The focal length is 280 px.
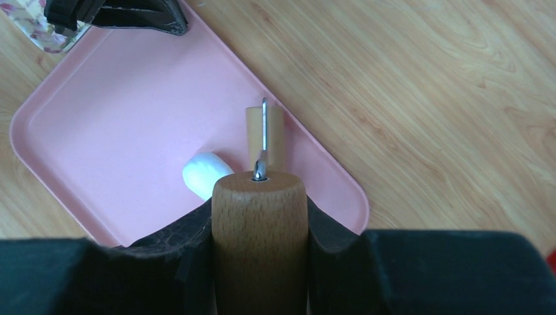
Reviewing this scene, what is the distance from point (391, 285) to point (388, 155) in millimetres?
240

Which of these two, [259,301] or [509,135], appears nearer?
[259,301]

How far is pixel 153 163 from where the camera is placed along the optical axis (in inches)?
10.76

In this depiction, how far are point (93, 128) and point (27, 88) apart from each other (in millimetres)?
82

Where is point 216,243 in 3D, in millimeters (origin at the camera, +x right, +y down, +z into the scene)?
(-18, 27, 87)

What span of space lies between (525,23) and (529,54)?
2.6 centimetres

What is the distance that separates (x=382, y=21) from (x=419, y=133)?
10.5 centimetres

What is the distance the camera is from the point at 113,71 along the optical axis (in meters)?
0.271

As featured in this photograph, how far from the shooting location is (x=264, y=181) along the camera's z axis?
92 mm

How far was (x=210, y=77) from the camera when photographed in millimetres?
263

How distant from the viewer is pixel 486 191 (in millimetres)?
248

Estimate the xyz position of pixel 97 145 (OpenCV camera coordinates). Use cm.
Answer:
(-17.7, -1.0, 27.7)

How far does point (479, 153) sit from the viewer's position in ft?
0.809

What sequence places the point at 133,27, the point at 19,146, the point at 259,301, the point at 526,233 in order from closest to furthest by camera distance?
the point at 259,301 → the point at 133,27 → the point at 526,233 → the point at 19,146

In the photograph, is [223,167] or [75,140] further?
[75,140]

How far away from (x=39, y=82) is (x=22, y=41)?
0.139ft

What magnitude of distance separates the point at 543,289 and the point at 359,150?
0.758 feet

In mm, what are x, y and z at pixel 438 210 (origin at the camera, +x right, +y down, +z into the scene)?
(148, 49, 253)

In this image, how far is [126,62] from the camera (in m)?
0.269

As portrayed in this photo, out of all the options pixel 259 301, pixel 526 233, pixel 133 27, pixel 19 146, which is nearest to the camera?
pixel 259 301

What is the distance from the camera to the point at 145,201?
0.276 metres

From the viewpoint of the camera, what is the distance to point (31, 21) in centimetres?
27.0

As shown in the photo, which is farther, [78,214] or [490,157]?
[78,214]
